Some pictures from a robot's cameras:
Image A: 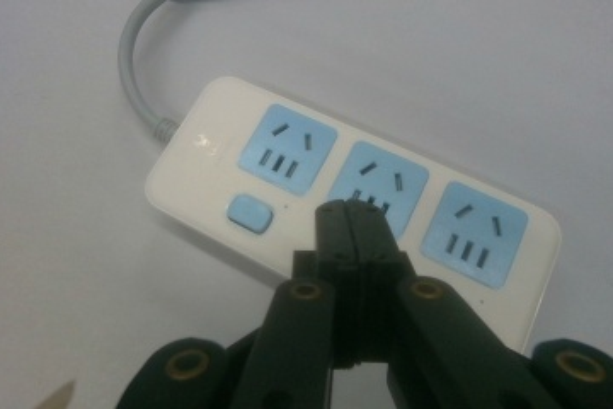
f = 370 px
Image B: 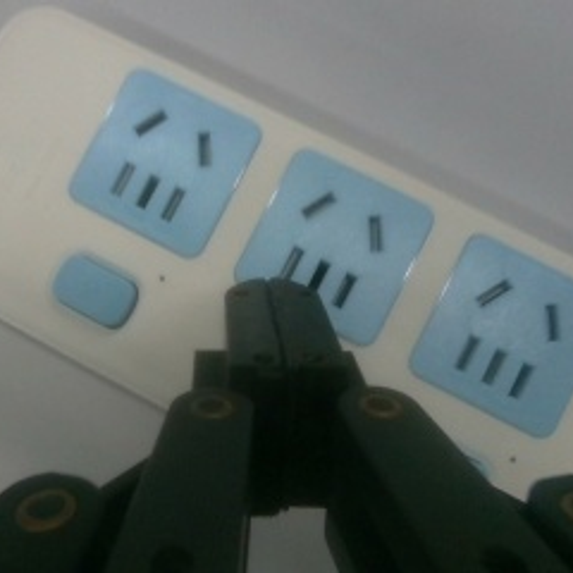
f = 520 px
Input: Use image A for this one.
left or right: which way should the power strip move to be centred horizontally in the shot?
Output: Right
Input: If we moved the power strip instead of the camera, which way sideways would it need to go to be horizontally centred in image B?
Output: Right
